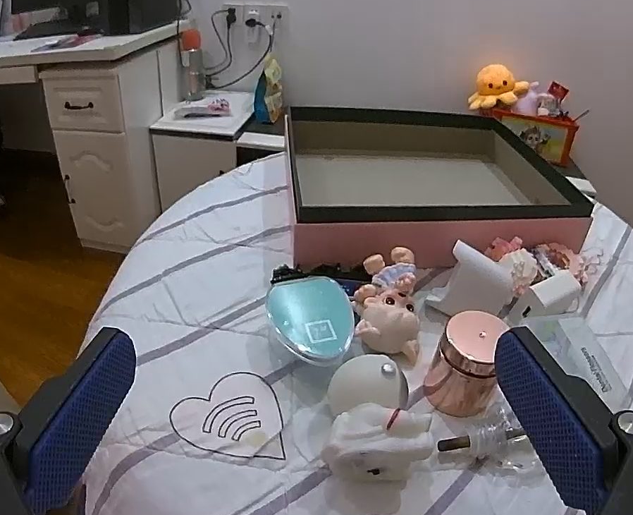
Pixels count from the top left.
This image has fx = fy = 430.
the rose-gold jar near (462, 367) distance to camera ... 230 millimetres
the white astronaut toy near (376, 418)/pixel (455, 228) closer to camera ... the white astronaut toy near (376, 418)
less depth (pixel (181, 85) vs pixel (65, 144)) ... pixel (65, 144)
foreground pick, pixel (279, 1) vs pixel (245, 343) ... pixel (245, 343)
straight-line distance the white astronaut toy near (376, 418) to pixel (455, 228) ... 192 millimetres
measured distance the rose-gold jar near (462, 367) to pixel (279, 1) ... 1477 millimetres
